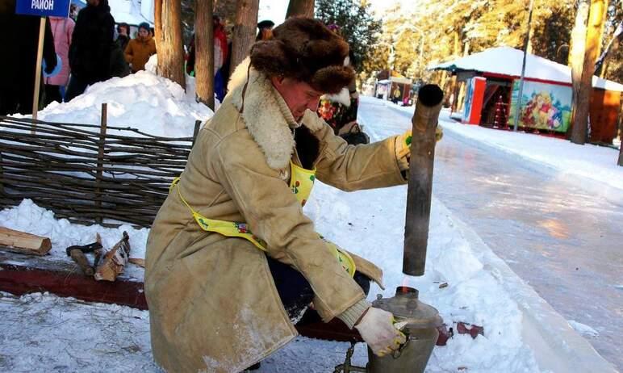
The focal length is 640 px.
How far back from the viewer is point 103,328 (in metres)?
3.01

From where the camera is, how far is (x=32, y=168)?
4137 millimetres

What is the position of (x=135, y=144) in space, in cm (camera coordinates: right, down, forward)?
(-115, -28, 416)

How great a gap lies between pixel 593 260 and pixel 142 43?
7.73 metres

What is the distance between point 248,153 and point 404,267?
2.51ft

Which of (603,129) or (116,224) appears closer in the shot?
(116,224)

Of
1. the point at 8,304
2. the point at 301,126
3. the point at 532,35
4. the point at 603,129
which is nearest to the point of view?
the point at 301,126

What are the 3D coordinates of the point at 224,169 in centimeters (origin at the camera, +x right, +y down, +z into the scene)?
(-28, -5, 206)

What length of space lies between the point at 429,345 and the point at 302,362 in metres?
0.90

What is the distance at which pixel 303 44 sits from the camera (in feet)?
6.84

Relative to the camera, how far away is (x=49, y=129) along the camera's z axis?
13.5ft

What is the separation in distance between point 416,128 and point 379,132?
14.4 m

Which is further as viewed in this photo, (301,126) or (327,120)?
(327,120)

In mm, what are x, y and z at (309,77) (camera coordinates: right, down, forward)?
(-7, -360, 2109)

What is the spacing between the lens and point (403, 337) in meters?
2.04

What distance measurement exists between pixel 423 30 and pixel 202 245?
58641 millimetres

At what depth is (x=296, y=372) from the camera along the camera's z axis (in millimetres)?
2799

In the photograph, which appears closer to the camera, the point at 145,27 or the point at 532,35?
the point at 145,27

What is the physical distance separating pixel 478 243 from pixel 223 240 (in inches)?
130

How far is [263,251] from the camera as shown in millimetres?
2219

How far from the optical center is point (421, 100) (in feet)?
7.20

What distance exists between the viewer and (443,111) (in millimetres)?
42875

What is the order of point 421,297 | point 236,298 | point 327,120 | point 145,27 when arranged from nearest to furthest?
point 236,298
point 421,297
point 327,120
point 145,27
